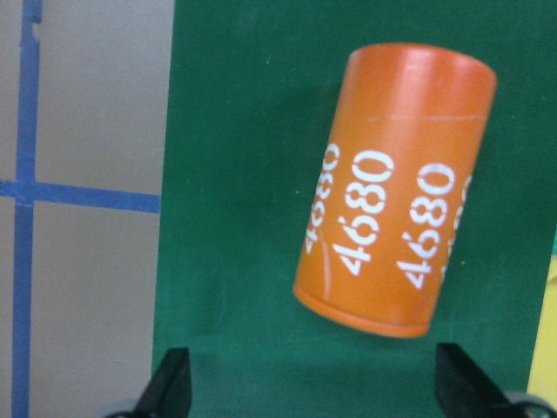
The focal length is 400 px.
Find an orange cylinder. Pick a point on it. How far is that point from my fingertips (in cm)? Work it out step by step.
Where the fingertips would meet: at (310, 354), depth ≈ 16.0 cm
Orange cylinder: at (414, 102), depth ≈ 11.9 cm
Ahead = object depth - fingertip depth = 11.9 - 16.0 = -4.1 cm
Right of the fingertips ≈ 2.8 cm
Down from the fingertips ≈ -8.9 cm
Distance = sqrt(ahead^2 + right^2 + down^2) = sqrt((-4.1)^2 + 2.8^2 + (-8.9)^2) = 10.2 cm
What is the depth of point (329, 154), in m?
0.136
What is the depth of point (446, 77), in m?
0.118
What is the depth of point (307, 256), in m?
0.137
